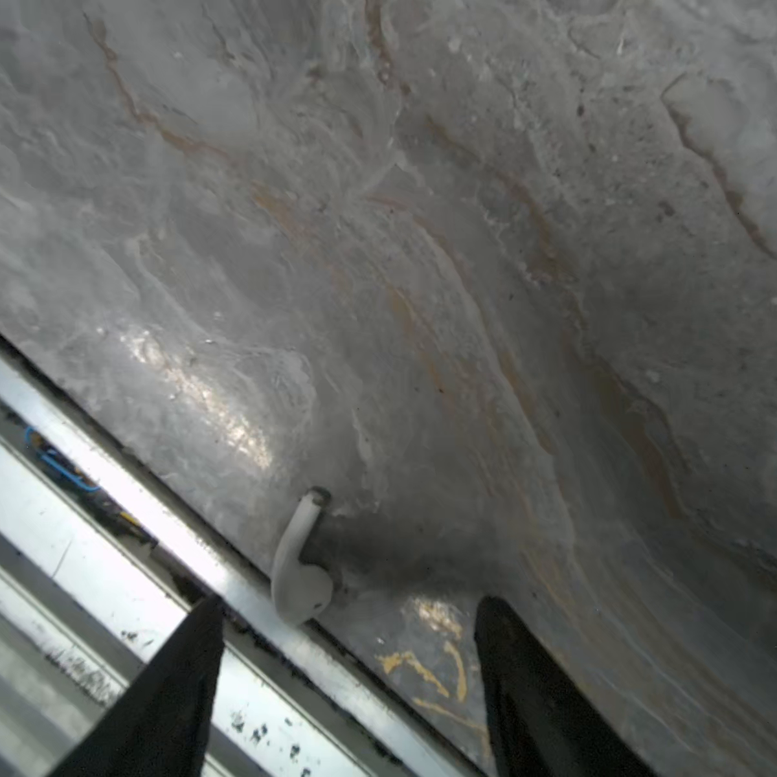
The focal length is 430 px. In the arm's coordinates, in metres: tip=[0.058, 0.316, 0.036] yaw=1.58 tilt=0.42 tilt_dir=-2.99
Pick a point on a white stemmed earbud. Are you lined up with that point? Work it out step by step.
White stemmed earbud: at (301, 586)
Going straight down, the gripper lands at: (352, 560)
Gap right in the picture: about -0.014 m
Gap up in the picture: about -0.003 m
Picture right, in the arm's axes = (cos(yaw), sin(yaw)) = (cos(1.58), sin(1.58)) = (-0.009, 1.000)
Picture up, in the arm's axes = (-sin(yaw), cos(yaw)) = (-1.000, -0.009)
Move = gap right * picture right + gap up * picture up = -0.014 * (-0.009, 1.000) + (-0.003) * (-1.000, -0.009) = (0.003, -0.014) m
Goal = tip + move = (0.058, 0.316) + (0.003, -0.014) = (0.061, 0.302) m
Distance to move = sqrt(0.003^2 + (-0.014)^2) = 0.014 m
Lined up (within 0.02 m)? 0.014 < 0.02, so yes
